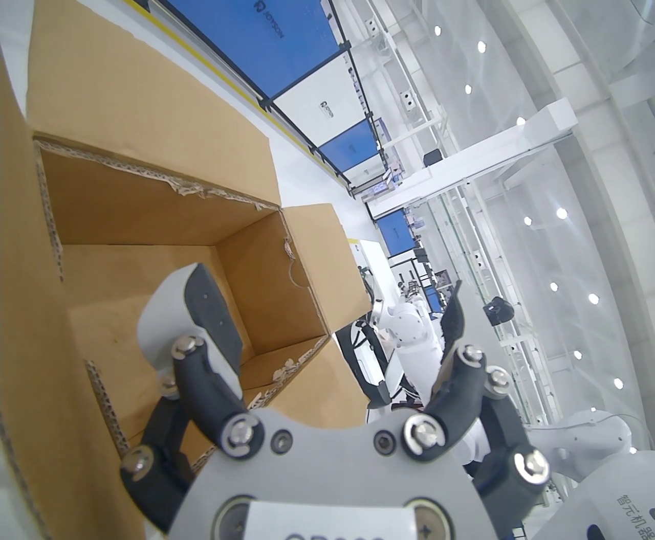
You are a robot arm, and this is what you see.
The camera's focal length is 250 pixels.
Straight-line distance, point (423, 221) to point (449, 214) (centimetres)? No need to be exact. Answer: Approx. 67 centimetres
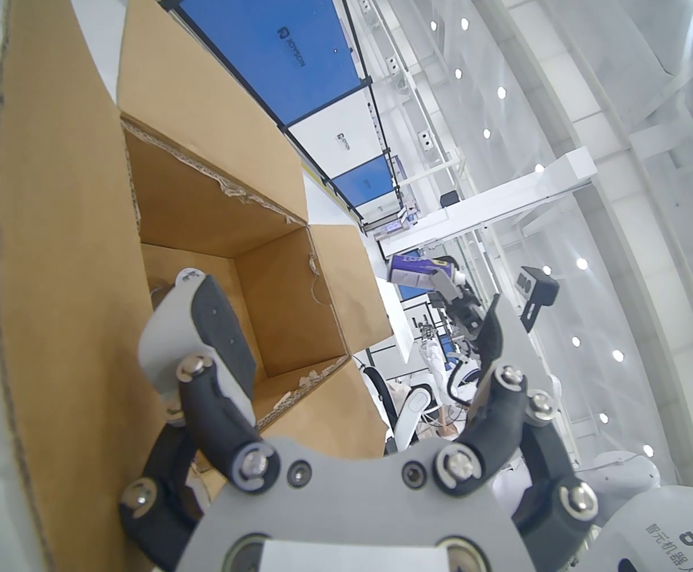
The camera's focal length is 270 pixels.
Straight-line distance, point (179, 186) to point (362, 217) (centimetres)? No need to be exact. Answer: Approx. 554 centimetres
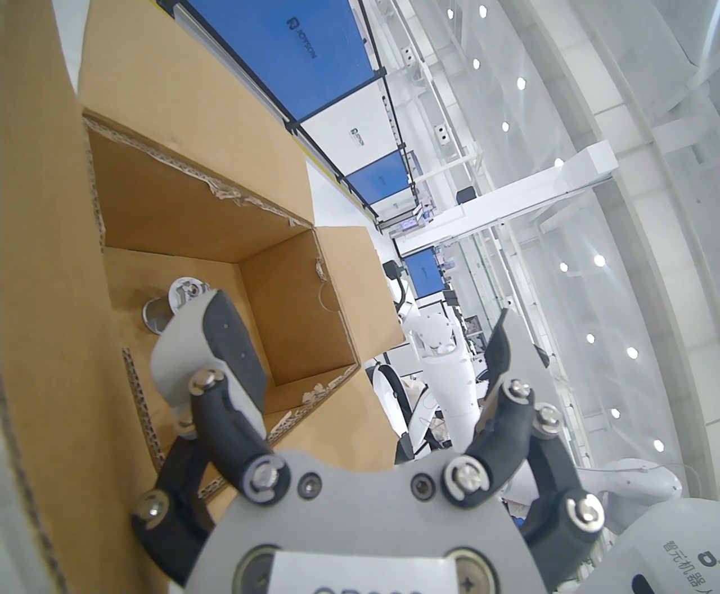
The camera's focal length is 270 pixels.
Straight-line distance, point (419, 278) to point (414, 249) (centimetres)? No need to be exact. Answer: Approx. 69 centimetres
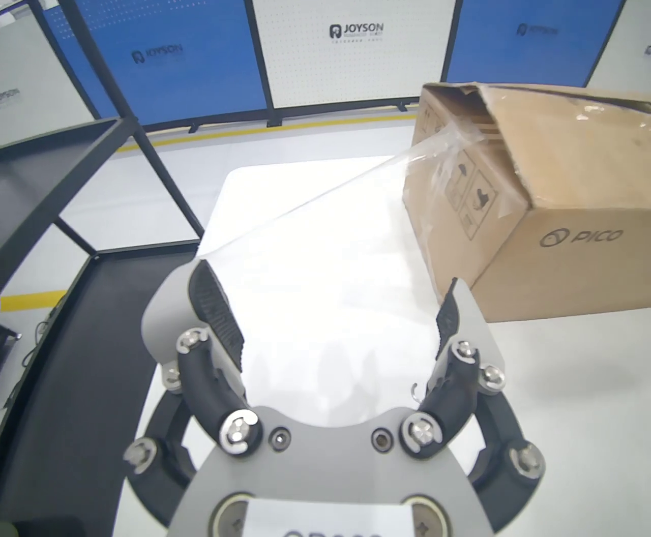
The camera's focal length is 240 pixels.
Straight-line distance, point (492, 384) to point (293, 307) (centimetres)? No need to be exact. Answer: Approx. 24 centimetres
